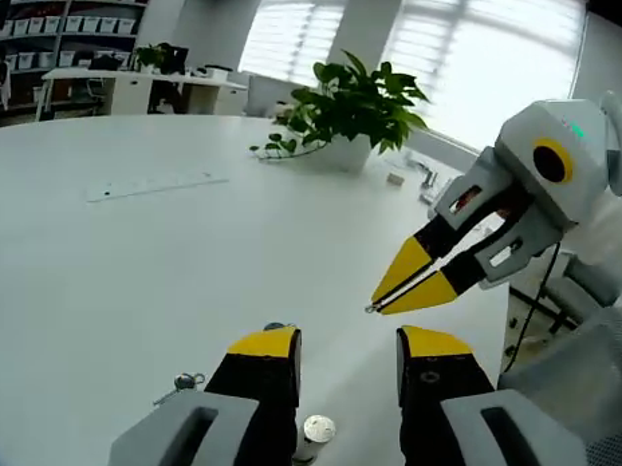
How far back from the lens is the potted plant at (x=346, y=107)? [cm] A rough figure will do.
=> 74 centimeters
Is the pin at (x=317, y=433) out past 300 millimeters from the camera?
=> No
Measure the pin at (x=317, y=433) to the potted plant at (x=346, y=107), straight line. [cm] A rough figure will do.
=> 78 centimeters
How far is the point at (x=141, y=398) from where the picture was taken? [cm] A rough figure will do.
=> 17 centimeters
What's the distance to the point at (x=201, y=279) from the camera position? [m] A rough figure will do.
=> 0.31 meters
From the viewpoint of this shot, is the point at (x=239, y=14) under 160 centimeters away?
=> No
